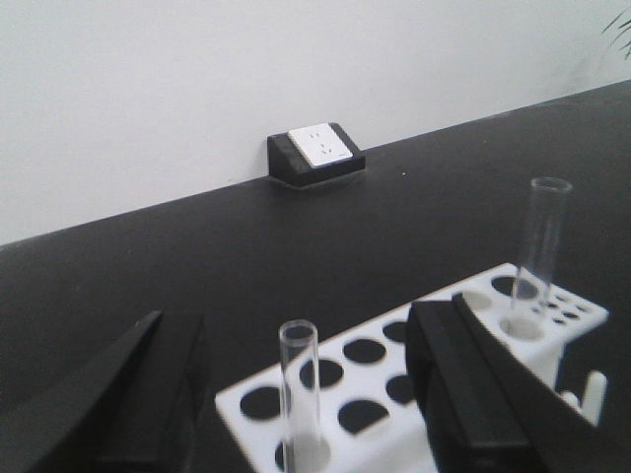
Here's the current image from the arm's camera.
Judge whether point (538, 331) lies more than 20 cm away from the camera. Yes.
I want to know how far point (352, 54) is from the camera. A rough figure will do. 87 cm.
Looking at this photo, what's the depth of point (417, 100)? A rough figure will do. 102 cm.
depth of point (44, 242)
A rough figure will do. 63 cm.
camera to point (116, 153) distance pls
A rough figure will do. 68 cm.
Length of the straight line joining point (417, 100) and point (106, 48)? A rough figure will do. 62 cm.
